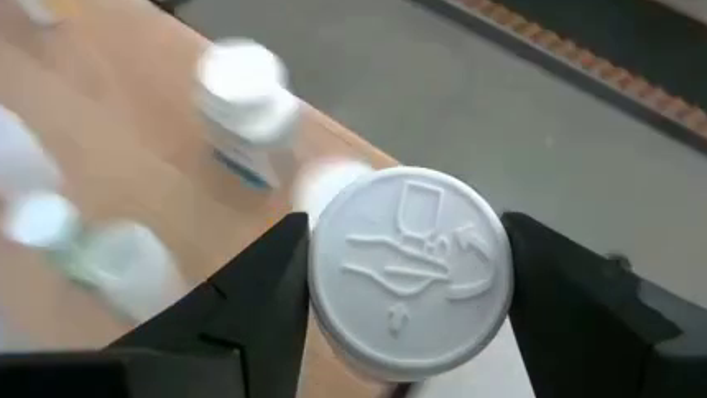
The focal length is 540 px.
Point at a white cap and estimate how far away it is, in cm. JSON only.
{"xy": [410, 270], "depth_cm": 9.9}
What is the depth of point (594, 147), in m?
1.571
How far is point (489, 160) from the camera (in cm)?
152.5
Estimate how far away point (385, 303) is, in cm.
9.6
